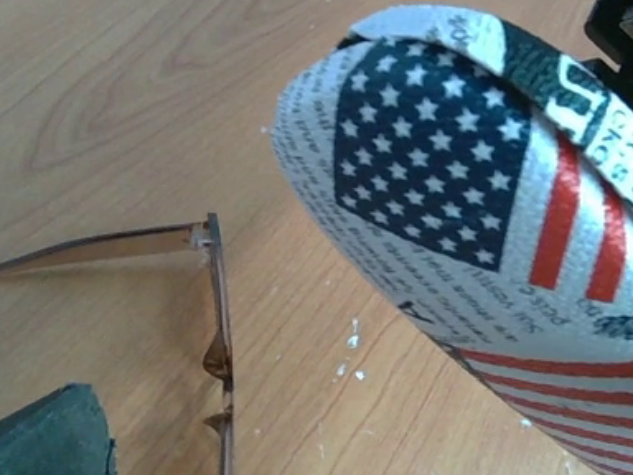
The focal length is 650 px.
[request] Gripper-to-oval flag-patterned case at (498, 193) alignment offset, please.
1) 1.0 cm right / 3.8 cm up 2) 1.0 cm right / 3.8 cm down
[reply] 1
[request] Depth estimate for the oval flag-patterned case, please.
1) 7.9 cm 2) 32.5 cm 3) 3.9 cm 4) 16.0 cm
[reply] 1
